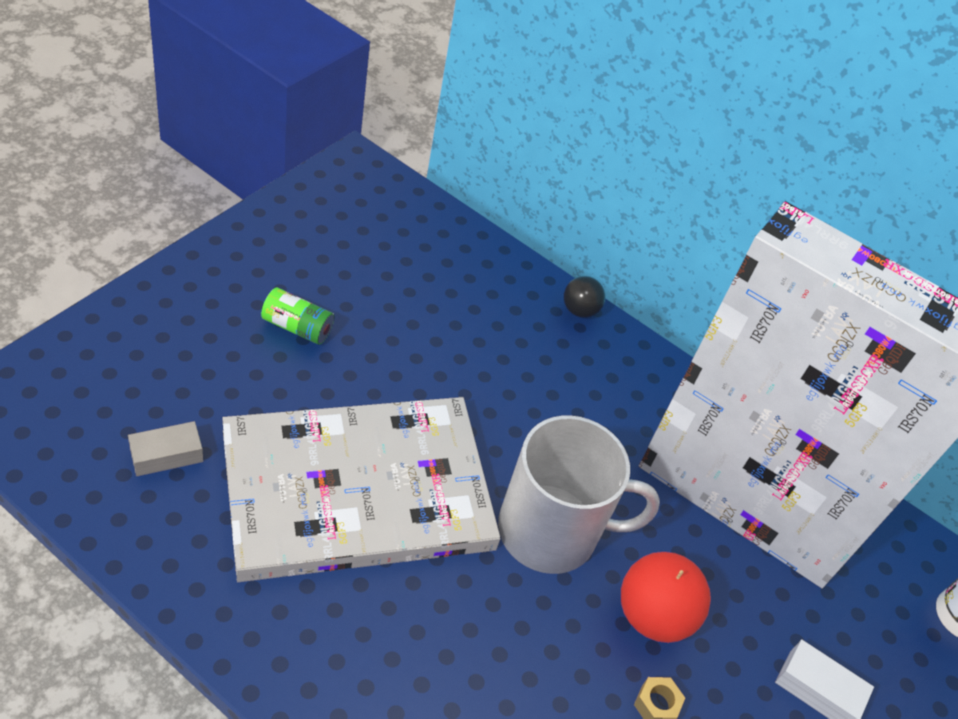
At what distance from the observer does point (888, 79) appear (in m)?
0.978

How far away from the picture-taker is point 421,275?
1.090 meters

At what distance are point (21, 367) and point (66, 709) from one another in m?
0.935

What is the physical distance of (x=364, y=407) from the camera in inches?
37.28

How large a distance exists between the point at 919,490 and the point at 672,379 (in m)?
0.385

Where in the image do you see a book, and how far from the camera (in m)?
(354, 487), 0.893 m

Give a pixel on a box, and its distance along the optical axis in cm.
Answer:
(813,395), 80.7 cm

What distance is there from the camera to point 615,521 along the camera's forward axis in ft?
2.968

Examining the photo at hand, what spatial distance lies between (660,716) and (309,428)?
0.377m

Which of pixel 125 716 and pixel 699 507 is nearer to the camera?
pixel 699 507

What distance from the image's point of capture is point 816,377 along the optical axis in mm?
795

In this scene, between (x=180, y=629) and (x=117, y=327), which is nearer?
(x=180, y=629)

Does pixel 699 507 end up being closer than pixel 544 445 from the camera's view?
No

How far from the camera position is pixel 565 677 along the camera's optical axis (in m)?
0.840

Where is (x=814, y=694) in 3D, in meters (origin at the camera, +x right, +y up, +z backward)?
(0.270, -0.269, -0.846)

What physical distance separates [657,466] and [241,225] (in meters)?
0.490

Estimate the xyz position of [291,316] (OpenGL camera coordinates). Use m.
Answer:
(-0.176, 0.040, -0.991)

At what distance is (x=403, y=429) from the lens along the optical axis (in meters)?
0.939

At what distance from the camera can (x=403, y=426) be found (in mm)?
941
